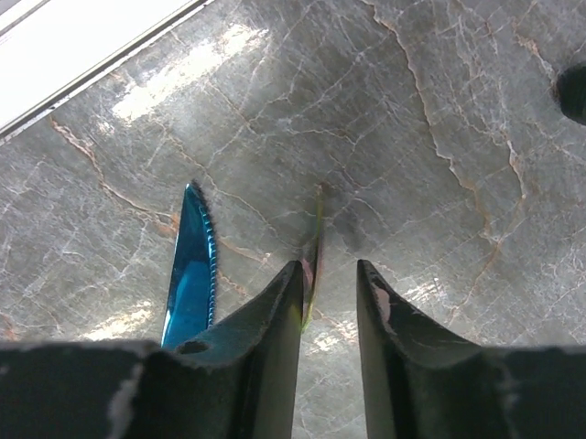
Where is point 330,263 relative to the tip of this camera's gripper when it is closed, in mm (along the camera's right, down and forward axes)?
(2, -1, 10)

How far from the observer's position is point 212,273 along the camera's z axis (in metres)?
0.157

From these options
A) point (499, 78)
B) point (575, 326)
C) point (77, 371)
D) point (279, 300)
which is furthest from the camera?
point (575, 326)

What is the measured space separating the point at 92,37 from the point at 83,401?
12.3 centimetres

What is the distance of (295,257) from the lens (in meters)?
0.157

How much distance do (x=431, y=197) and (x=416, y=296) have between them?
4.6cm

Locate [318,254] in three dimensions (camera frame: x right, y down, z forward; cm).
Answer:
(1.0, 1.4, 15.6)

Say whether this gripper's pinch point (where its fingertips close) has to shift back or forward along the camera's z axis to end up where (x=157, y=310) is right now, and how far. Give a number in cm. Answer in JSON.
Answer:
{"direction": "forward", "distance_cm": 2.0}

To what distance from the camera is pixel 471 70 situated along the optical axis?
0.124 m

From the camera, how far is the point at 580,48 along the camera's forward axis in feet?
0.394

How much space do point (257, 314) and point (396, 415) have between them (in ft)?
0.143

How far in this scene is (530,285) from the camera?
0.533 ft

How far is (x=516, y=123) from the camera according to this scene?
0.132 meters

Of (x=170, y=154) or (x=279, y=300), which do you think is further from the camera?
(x=170, y=154)

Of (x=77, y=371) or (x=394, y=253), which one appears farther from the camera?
(x=394, y=253)

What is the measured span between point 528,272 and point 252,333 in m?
0.133

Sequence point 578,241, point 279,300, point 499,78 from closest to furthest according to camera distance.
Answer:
point 279,300 < point 499,78 < point 578,241

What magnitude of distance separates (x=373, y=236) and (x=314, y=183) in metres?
0.032

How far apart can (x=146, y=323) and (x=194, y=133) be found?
8.6 centimetres

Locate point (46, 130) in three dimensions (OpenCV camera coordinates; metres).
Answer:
(-0.080, -0.029, 0.137)

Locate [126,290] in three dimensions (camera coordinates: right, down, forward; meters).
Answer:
(-0.066, 0.028, 0.164)

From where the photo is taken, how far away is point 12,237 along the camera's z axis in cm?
15.4

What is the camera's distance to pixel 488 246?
154 mm

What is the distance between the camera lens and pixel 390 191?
0.473 feet

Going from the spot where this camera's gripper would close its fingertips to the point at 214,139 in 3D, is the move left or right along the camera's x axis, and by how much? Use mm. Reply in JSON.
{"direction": "left", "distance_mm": 39}

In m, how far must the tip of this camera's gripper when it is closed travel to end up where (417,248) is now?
0.038
